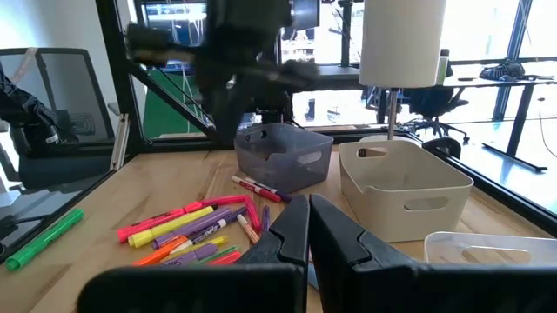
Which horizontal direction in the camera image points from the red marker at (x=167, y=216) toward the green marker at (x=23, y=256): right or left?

left

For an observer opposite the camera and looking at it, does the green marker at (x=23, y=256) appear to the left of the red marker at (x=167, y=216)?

no

